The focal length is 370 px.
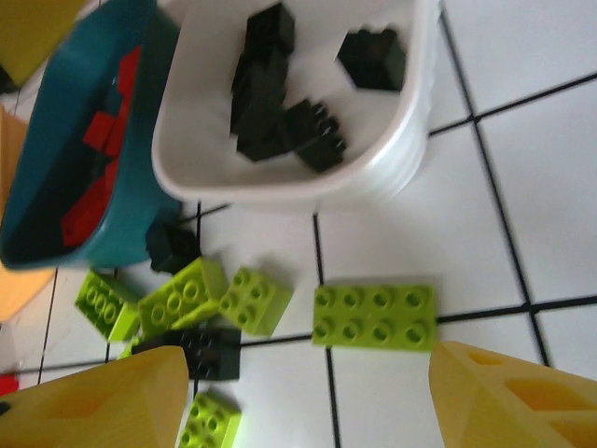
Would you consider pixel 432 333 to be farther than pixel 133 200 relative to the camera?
No

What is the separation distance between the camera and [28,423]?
0.192ft

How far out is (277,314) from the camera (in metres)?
0.218

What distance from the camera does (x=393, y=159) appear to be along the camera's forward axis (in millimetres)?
159

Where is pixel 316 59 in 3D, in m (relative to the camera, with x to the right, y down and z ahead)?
(0.013, -0.120, 0.261)

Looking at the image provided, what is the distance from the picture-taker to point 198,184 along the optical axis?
0.231 meters

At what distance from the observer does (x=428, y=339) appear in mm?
168

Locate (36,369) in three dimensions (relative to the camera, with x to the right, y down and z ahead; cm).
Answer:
(-24.7, 13.3, 34.5)

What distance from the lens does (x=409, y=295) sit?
177 millimetres

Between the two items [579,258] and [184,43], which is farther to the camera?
[184,43]

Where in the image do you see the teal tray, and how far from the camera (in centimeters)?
(56,233), 33.8 centimeters

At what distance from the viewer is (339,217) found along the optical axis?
22.1cm

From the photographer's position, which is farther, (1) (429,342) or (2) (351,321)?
(2) (351,321)

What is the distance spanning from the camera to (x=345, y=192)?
0.540ft

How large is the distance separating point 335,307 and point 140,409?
136 mm

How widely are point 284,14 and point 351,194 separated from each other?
6.68 inches

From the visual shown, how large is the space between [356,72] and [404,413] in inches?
7.26

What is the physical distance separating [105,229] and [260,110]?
0.124 metres
